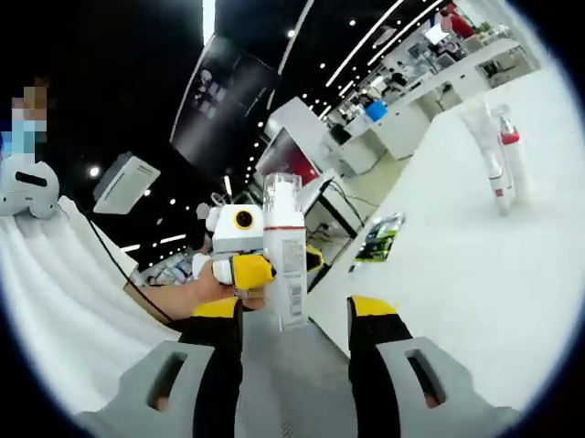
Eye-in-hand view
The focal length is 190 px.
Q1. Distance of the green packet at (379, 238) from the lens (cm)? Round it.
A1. Depth: 46 centimetres.

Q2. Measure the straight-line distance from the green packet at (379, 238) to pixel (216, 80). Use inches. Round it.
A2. It comes to 29 inches.

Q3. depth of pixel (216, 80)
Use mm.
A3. Estimated at 532 millimetres.

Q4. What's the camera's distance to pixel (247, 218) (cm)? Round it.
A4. 24 centimetres.

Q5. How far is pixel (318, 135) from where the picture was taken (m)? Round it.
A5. It's roughly 4.24 metres from the lens.

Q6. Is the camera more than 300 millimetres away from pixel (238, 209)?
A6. No

